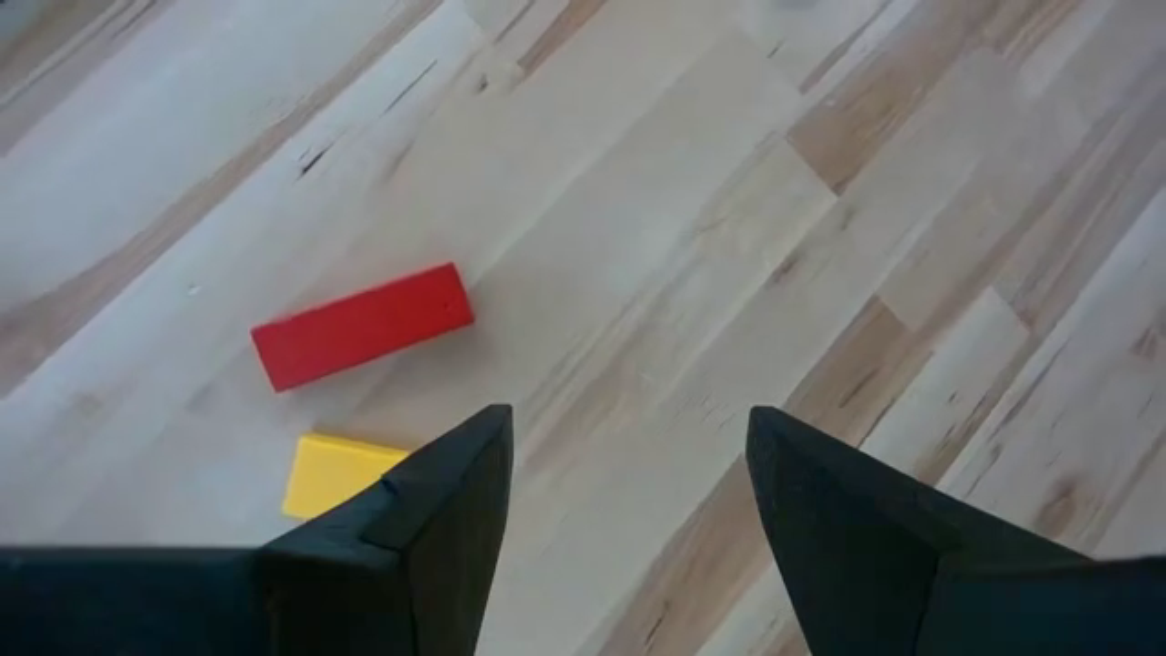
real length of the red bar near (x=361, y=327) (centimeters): 8
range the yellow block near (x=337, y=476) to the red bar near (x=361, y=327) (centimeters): 6
